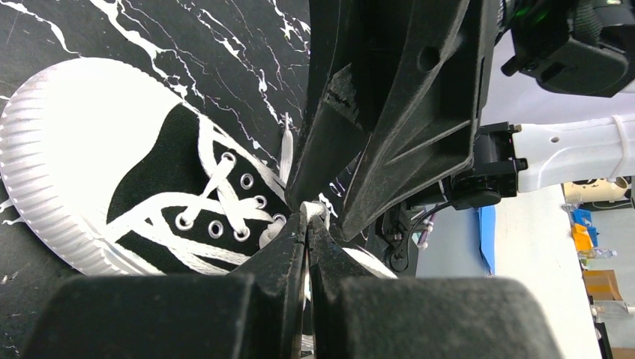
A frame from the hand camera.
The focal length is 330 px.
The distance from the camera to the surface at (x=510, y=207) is 255.1 centimetres.
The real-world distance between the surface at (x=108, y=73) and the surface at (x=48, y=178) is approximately 5.4 centimetres.
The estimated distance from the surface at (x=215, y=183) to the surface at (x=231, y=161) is 1.6 centimetres.
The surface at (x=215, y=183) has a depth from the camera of 16.1 centimetres.
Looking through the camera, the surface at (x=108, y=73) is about 14.3 centimetres away.
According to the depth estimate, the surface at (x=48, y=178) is 12.0 centimetres from the camera.
